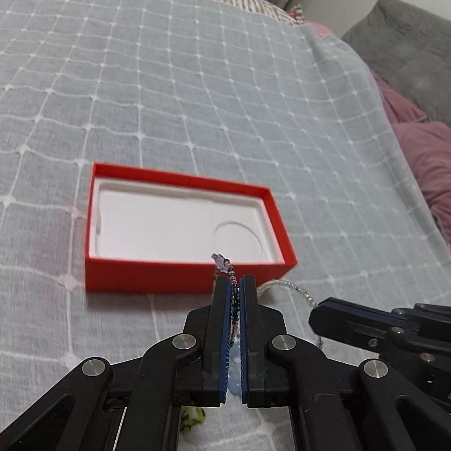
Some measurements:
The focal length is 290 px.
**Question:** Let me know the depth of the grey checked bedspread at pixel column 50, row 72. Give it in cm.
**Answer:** The camera is 37.0 centimeters from the grey checked bedspread at pixel column 50, row 72.

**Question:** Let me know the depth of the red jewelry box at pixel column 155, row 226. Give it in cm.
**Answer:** The camera is 23.7 centimeters from the red jewelry box at pixel column 155, row 226.

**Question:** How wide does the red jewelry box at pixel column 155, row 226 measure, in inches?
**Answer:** Roughly 4.2 inches.

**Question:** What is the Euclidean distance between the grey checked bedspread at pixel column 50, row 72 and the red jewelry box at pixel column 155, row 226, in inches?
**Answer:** Best guess: 14.4 inches.

